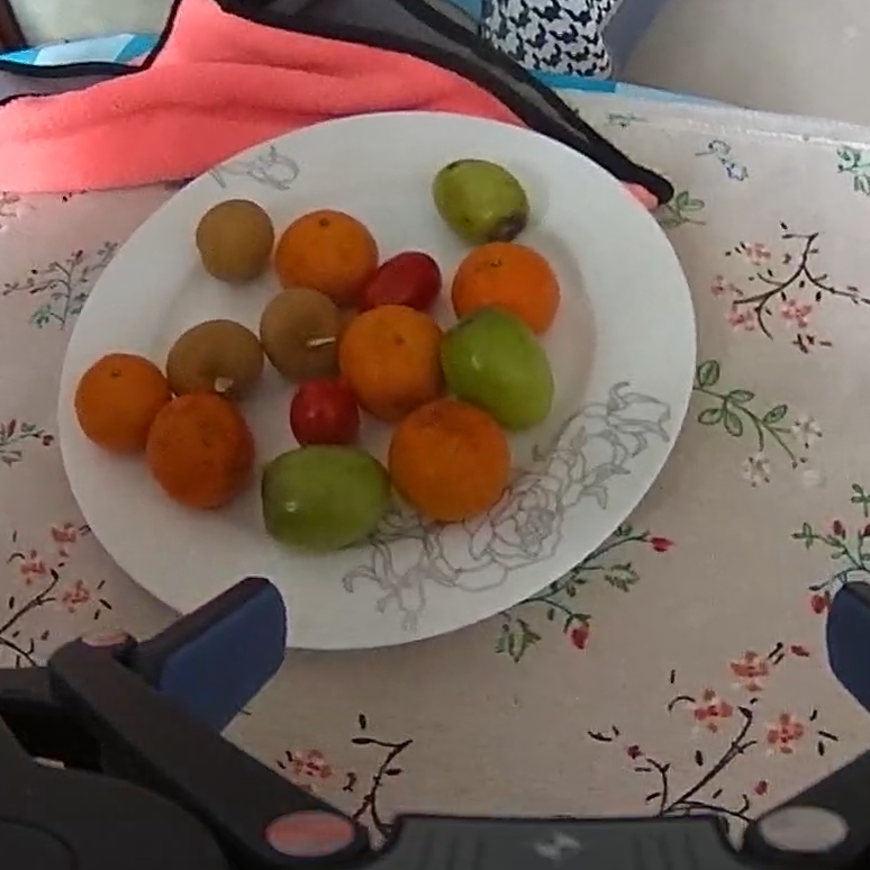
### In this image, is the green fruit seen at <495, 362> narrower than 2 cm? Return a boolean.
False

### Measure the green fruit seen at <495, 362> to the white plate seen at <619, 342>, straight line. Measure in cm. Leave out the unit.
4.7

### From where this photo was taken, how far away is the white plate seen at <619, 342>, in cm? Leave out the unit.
25.3

